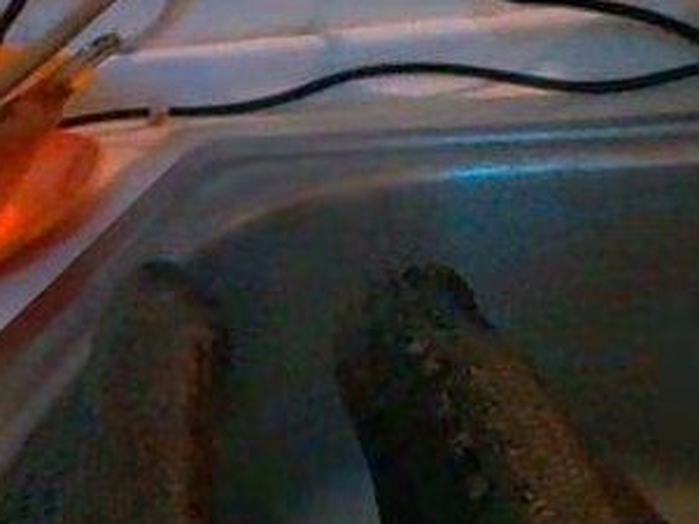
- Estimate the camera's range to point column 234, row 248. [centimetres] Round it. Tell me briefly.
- Point column 234, row 248 lies at roughly 37 cm from the camera.
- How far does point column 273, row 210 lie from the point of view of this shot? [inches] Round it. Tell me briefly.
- The camera sees point column 273, row 210 at a depth of 15 in.
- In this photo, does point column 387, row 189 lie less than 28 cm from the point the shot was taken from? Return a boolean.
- false
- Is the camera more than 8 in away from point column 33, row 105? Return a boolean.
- true
